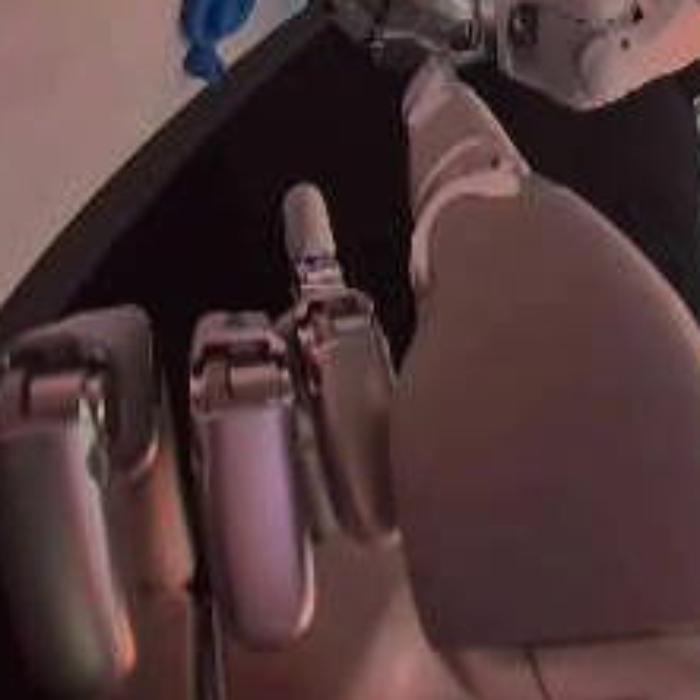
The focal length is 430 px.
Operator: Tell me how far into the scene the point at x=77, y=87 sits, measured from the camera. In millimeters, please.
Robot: Its depth is about 169 mm.
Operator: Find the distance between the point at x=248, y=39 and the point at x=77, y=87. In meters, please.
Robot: Around 0.179 m.
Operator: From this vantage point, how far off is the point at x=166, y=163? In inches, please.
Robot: I'd say 13.0 in.
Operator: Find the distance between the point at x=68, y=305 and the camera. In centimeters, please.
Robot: Around 29.4 cm.
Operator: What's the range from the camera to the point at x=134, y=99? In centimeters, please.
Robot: I'd estimate 22.1 cm.
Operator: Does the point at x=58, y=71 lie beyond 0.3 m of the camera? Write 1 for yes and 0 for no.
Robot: 0
